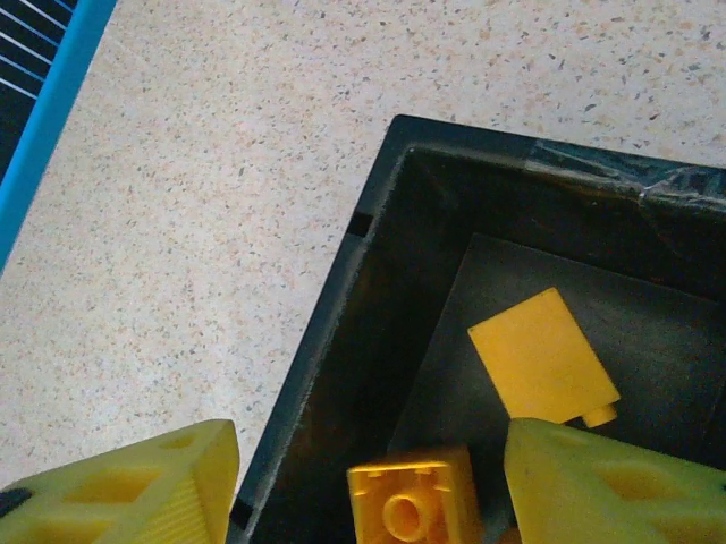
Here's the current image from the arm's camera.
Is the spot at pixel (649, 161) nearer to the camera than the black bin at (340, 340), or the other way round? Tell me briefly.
The spot at pixel (649, 161), I think.
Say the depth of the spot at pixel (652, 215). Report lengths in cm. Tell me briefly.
10.3 centimetres or so.
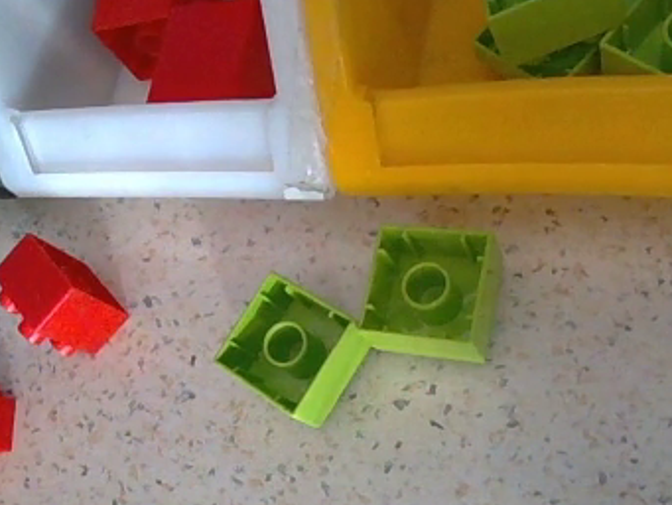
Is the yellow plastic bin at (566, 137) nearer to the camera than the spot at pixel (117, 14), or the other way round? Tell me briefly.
The yellow plastic bin at (566, 137), I think.
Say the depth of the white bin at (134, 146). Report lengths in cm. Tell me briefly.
23.8 centimetres or so.
